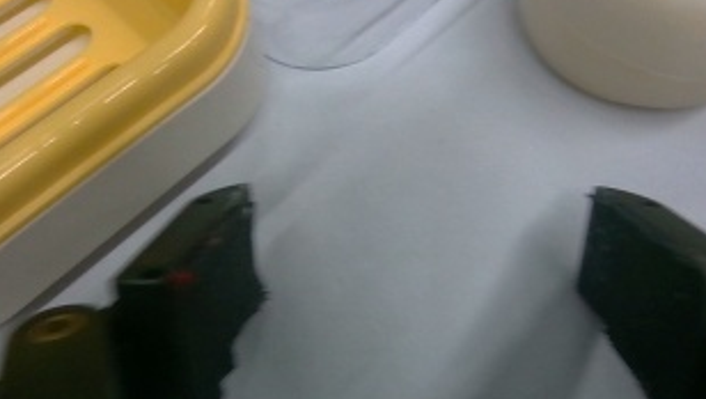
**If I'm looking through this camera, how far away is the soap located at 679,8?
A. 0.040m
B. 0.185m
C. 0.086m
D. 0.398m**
C. 0.086m

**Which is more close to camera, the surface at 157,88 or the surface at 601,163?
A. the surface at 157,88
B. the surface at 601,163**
A. the surface at 157,88

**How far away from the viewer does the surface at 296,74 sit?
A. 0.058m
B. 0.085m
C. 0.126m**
C. 0.126m

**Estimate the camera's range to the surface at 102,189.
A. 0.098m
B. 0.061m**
A. 0.098m

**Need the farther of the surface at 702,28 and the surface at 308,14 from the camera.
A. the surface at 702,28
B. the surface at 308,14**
B. the surface at 308,14

